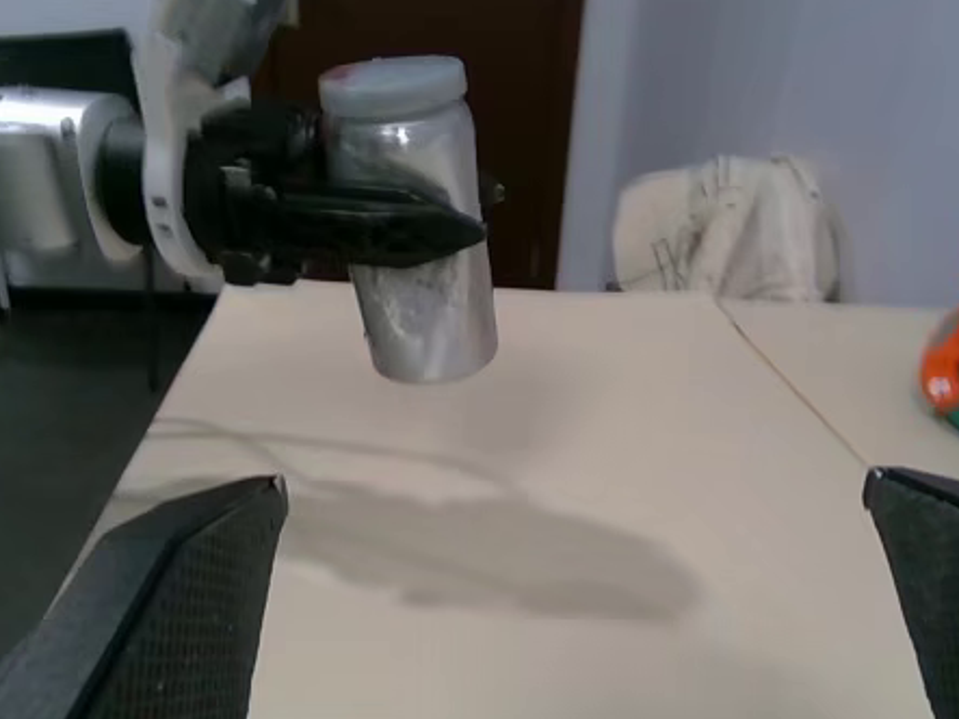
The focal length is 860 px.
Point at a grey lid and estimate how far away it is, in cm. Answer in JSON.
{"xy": [401, 87], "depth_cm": 27.3}
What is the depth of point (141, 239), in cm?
31.1
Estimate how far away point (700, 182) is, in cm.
130.7
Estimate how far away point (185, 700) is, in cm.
7.3
